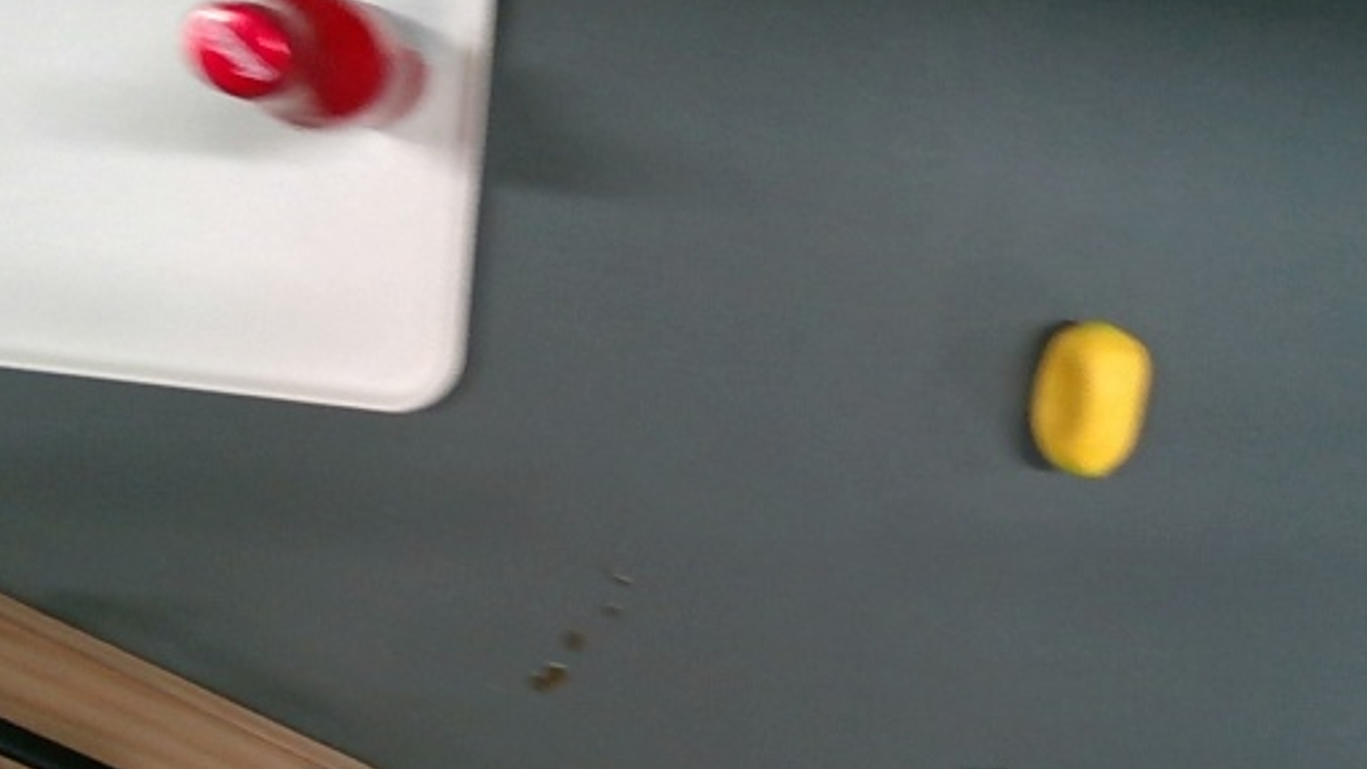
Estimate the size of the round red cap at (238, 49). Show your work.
True size ≈ 3.1 cm
Edges: (185, 49), (292, 49)
Size in the image = 292 - 185 = 107 px
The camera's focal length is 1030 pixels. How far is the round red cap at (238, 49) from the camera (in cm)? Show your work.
Distance = focal length * true size / size in the image = 1030 * 3.1 / 107 = 29.8 cm
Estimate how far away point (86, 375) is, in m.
0.503
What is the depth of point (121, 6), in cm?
45.5
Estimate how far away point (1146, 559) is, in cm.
60.0
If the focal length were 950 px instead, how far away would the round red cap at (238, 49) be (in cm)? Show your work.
Distance = focal length * true size / size in the image = 950 * 3.1 / 107 = 27.5 cm
